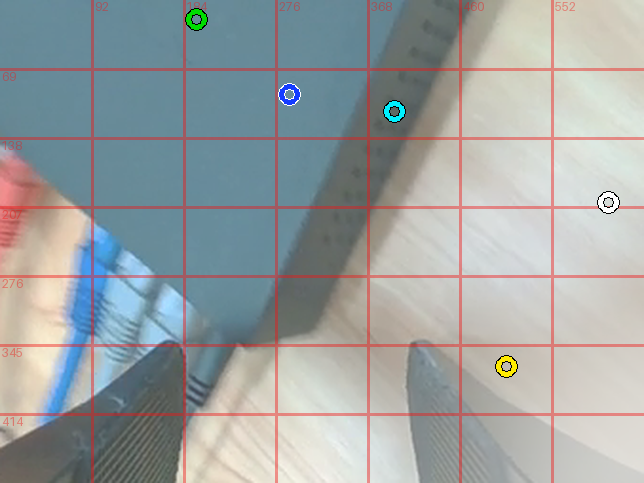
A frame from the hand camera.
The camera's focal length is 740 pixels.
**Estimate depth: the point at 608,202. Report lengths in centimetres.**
approx. 13.2 cm

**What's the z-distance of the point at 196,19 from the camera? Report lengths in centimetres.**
approx. 14.8 cm

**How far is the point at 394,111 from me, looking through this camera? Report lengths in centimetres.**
approx. 14.1 cm

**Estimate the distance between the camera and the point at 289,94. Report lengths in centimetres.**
approx. 13.6 cm

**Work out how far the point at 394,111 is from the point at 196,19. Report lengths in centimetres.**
approx. 4.4 cm

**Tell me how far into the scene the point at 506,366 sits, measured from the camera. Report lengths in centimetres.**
approx. 14.4 cm

